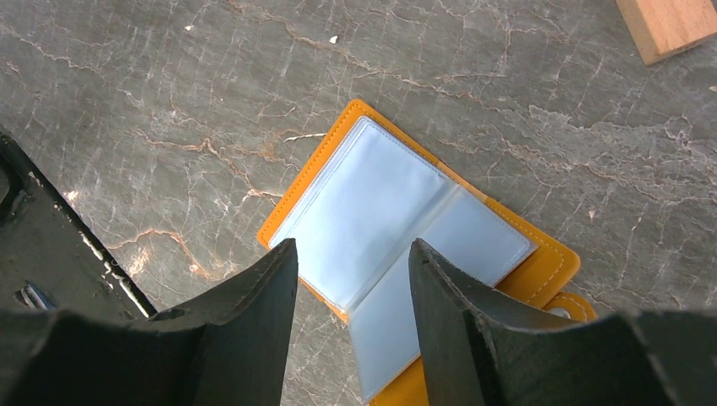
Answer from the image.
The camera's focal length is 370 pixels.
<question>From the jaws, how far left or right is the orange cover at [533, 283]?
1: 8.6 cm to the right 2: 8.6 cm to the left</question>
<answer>1</answer>
